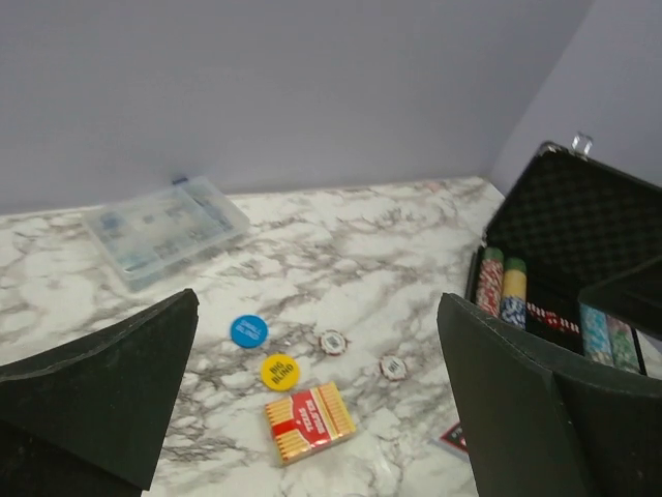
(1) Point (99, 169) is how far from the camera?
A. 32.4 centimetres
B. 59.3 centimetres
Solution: B. 59.3 centimetres
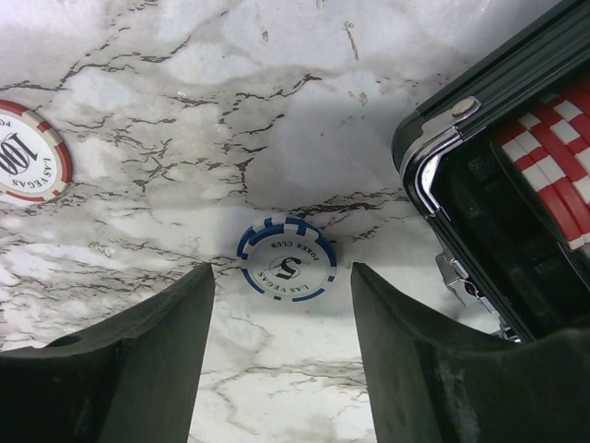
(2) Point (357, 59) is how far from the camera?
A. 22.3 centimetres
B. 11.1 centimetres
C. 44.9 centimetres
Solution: B. 11.1 centimetres
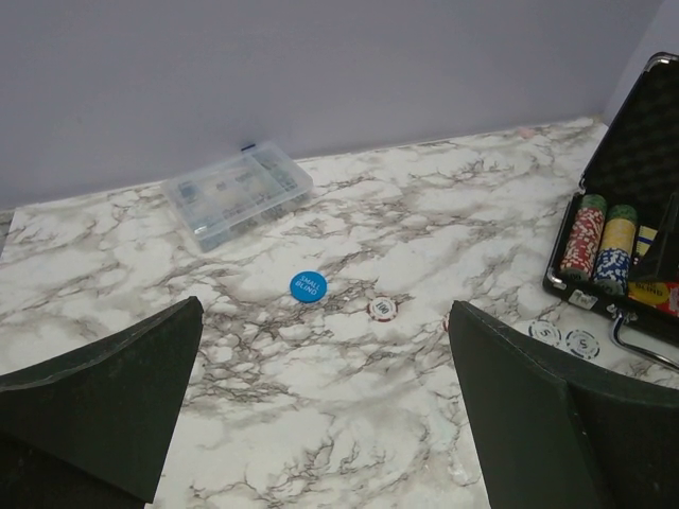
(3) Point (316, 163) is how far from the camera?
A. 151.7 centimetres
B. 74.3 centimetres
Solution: B. 74.3 centimetres
